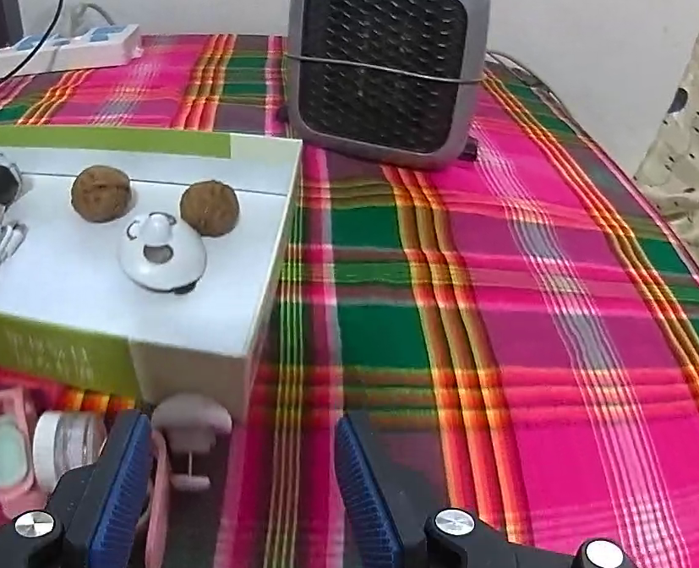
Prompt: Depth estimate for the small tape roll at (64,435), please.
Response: 5.2 in.

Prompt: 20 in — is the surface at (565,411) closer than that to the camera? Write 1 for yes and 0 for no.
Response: 1

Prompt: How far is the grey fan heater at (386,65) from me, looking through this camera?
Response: The grey fan heater at (386,65) sits about 11.0 in away.

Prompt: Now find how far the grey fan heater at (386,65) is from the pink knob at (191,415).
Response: 8.6 in

